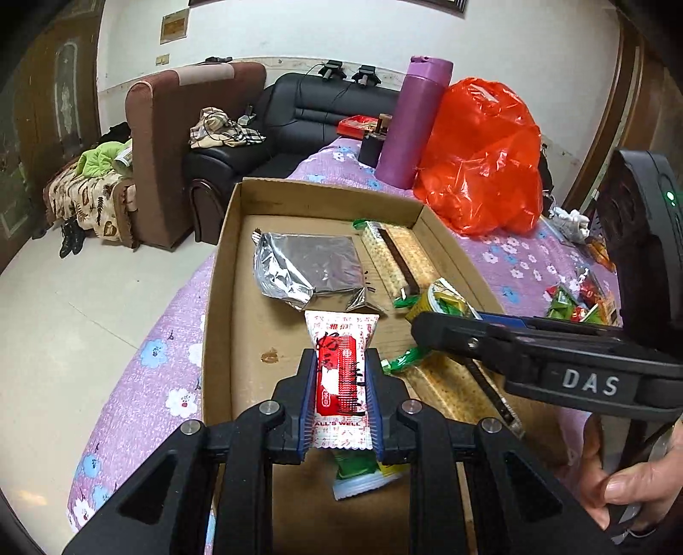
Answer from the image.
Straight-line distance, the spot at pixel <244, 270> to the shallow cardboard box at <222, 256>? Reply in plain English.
Looks like 1.4 inches.

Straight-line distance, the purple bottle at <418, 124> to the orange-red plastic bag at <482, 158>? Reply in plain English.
Looks like 4.1 inches.

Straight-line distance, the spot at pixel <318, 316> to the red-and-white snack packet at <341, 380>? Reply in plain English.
Looks like 1.4 inches.

